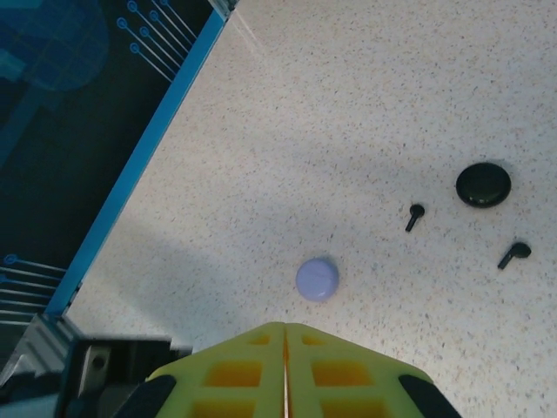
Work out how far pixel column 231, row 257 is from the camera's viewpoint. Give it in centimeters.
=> I'd estimate 47.2 cm.
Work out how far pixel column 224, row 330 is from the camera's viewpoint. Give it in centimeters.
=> I'd estimate 43.8 cm.
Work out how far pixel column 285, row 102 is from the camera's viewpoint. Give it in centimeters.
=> I'd estimate 52.8 cm.
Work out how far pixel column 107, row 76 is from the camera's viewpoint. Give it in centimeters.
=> I'd estimate 60.6 cm.
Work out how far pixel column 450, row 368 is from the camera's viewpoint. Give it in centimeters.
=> I'd estimate 31.6 cm.
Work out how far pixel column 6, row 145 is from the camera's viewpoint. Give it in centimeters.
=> I'd estimate 52.2 cm.
